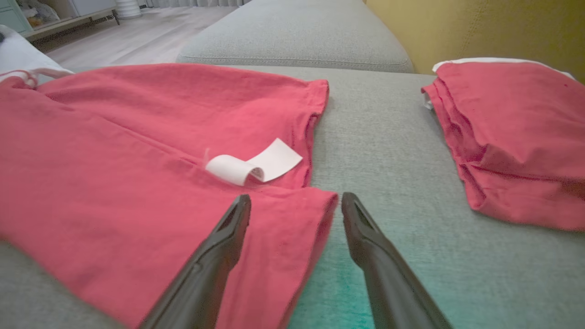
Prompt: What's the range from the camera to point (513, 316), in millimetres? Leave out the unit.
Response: 94

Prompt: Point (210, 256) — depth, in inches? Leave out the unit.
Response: 2.8

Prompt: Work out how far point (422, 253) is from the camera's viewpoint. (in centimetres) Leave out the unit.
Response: 11.3

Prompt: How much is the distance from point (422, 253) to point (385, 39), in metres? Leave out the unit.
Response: 0.556

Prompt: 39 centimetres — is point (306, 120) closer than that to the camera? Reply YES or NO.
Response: YES.

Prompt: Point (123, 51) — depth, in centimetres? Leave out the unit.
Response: 156.6

